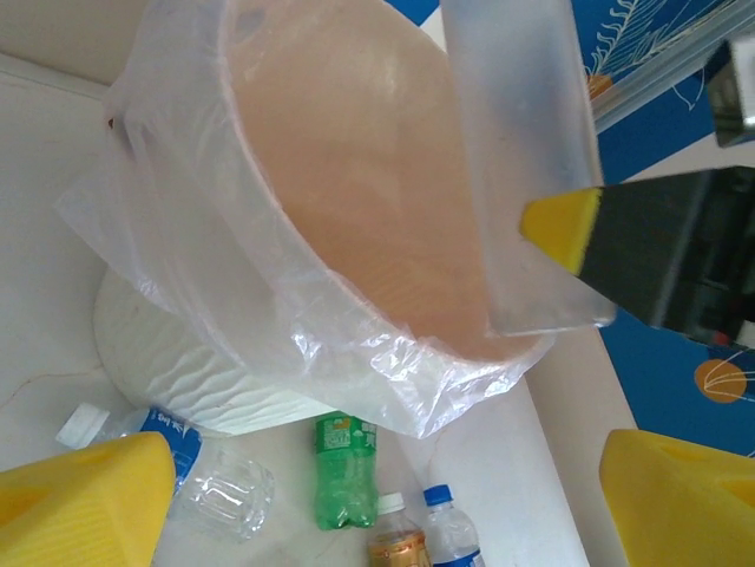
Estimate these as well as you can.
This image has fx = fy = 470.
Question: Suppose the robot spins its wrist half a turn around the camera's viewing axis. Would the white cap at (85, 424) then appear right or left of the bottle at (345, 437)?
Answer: right

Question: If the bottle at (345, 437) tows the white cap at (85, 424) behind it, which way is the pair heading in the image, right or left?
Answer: right

